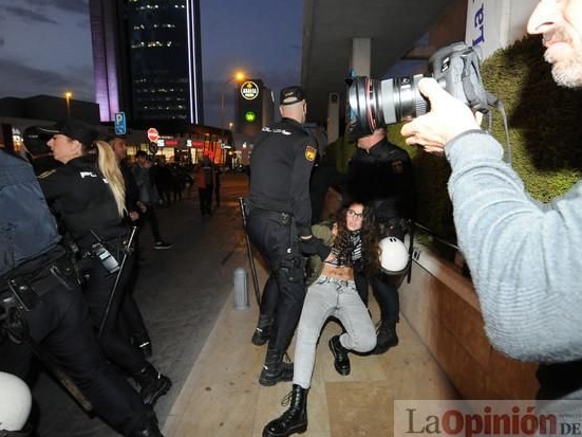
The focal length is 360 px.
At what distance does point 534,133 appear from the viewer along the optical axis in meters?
2.19

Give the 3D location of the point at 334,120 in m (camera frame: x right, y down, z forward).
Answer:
(2.18, -4.92, 17.95)

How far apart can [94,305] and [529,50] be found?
3629 mm

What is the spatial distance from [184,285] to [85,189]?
10.5 ft

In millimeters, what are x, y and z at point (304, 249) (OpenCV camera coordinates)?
(113, 245, 2930)

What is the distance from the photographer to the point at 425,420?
2.71 meters

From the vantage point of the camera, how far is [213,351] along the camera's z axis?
3691mm

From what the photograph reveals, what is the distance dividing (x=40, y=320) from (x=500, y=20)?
3781 mm

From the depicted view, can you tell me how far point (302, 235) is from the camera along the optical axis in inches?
115

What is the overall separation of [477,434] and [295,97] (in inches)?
115

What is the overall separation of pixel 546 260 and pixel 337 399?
2694 millimetres

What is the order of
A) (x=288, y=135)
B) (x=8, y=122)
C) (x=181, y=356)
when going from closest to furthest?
(x=288, y=135) < (x=181, y=356) < (x=8, y=122)

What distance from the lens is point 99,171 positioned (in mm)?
2919

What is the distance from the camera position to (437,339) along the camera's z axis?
3373 mm

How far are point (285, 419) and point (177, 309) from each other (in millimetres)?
2717

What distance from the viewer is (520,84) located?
2.29 meters

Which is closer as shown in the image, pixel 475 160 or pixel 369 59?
pixel 475 160

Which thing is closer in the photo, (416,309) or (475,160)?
(475,160)

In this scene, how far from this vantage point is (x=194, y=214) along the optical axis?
1339 centimetres

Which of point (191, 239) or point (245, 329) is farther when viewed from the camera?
point (191, 239)

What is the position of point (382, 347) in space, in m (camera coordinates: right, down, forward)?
(0.90, 1.26, 3.55)

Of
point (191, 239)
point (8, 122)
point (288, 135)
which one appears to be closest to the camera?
point (288, 135)

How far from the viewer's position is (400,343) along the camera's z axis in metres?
3.74
